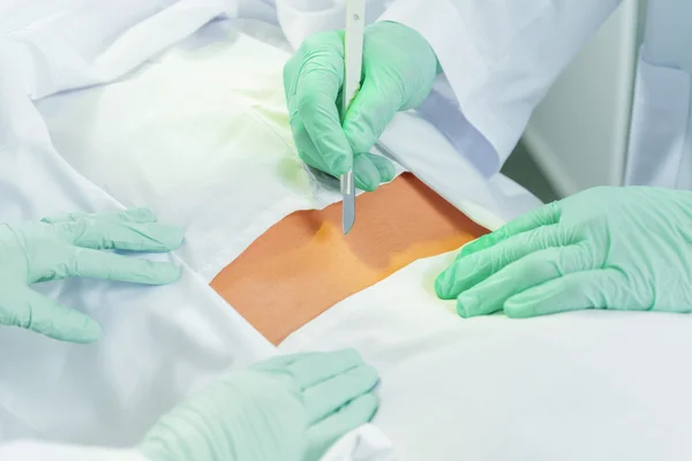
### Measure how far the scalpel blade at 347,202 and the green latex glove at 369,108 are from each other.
Around 2.8 inches.

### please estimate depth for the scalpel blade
Maybe 30.4 inches.

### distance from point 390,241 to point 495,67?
7.8 inches

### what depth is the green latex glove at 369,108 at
Close to 31.2 inches.

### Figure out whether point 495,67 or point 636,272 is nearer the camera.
The closer one is point 636,272.

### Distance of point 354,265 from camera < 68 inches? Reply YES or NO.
YES

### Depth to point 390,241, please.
Close to 31.5 inches.

